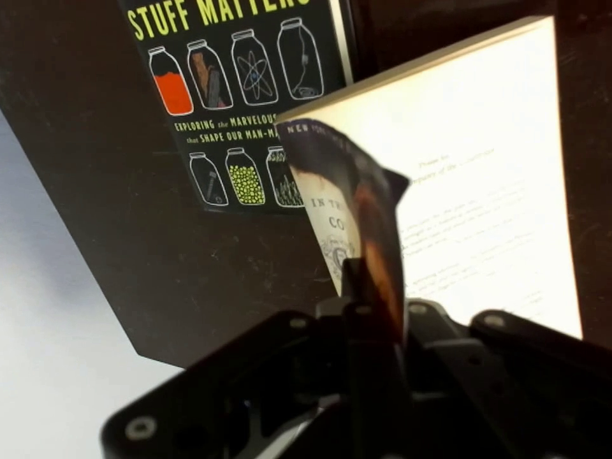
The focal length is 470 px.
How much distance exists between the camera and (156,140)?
0.39m

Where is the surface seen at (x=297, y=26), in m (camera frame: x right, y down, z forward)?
(-0.005, -0.110, 0.255)

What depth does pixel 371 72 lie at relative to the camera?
27.2 cm

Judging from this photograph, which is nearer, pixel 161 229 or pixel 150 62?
pixel 150 62

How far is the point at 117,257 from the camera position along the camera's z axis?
1.730 feet

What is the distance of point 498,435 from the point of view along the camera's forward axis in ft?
0.26

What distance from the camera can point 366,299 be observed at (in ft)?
0.45

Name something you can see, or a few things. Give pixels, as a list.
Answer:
- open book (497, 172)

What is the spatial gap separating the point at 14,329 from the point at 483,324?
835mm

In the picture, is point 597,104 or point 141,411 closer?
point 141,411

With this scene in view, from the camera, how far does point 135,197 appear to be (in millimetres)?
450

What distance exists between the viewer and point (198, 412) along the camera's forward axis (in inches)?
3.50

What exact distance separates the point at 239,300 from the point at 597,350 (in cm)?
39.1

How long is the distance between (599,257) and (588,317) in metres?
0.05

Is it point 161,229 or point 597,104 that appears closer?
point 597,104

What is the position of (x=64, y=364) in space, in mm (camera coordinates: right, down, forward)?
(-448, 250, 846)

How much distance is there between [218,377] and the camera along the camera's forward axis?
0.10 meters

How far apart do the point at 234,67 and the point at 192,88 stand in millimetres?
40
